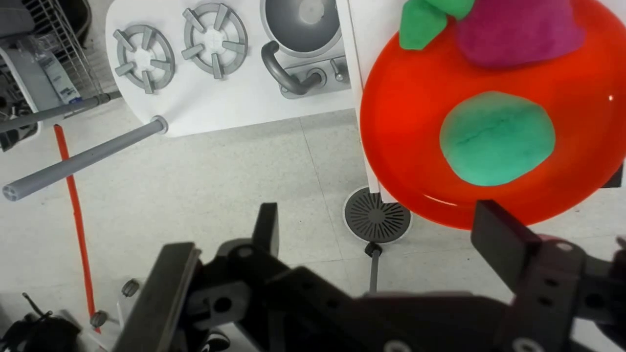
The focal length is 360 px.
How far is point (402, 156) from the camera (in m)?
0.300
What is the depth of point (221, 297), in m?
0.111
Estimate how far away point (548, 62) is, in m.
0.245
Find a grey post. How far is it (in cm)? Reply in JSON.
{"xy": [87, 159], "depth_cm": 62.1}
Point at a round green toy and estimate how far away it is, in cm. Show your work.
Pixel: (499, 139)
Edges: (476, 95), (517, 178)
Span in pixels = √((517 - 476)² + (178 - 95)²) = 93 px
True span ≈ 6.1 cm
Depth = focal length × true span / span in pixels = 360 × 6.1 / 93 = 23.6 cm
